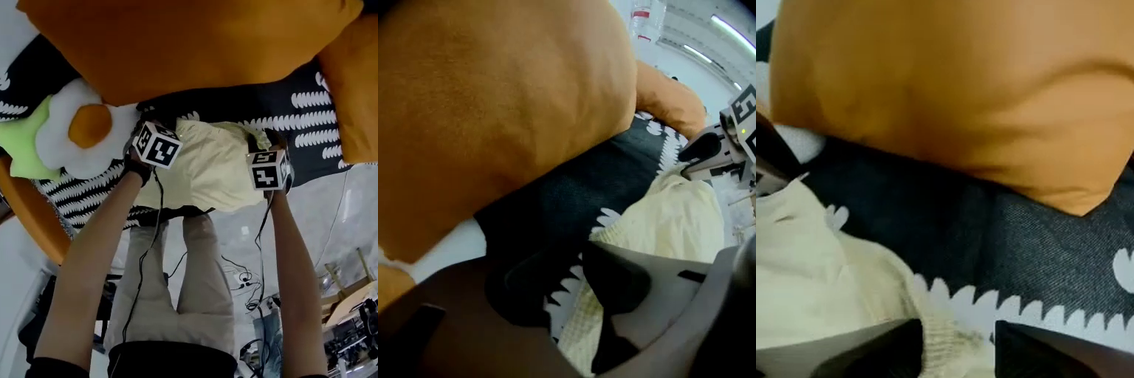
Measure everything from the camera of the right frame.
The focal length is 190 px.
So is the spot at pixel (1062, 132) further from the camera than 300 mm, would you say? Reply YES or NO. Answer: NO
Let me know the depth of the spot at pixel (986, 287). Answer: The spot at pixel (986, 287) sits about 135 mm away.
distance from camera to the spot at pixel (947, 308)? Answer: Its depth is about 124 mm.
Which one is closer up, the spot at pixel (962, 164) or the spot at pixel (1038, 90)? Answer: The closer one is the spot at pixel (1038, 90).
What's the camera's distance to the spot at pixel (919, 120)? Answer: I'd say 185 mm.
